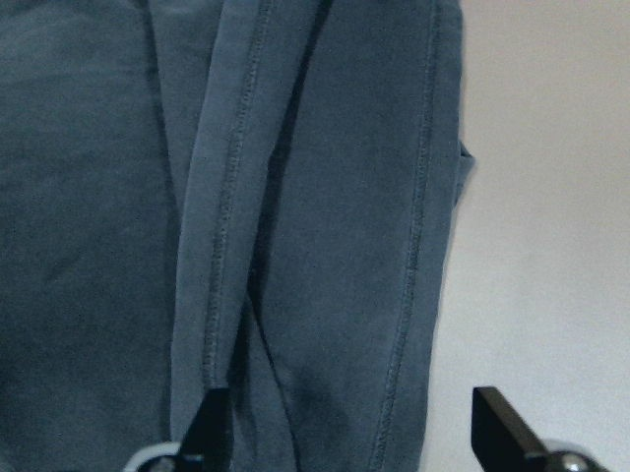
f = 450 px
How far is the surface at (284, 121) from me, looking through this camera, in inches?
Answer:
The depth of the surface at (284, 121) is 10 in.
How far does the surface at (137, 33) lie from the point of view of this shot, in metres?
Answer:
The z-distance from the camera to the surface at (137, 33) is 0.26 m.
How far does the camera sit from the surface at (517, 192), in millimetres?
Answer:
The surface at (517, 192) sits 254 mm from the camera.
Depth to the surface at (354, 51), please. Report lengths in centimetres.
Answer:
The surface at (354, 51) lies at roughly 26 cm from the camera.
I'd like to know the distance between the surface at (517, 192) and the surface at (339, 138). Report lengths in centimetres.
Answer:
The distance from the surface at (517, 192) to the surface at (339, 138) is 10 cm.
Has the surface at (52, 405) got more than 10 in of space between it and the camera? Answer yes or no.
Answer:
No
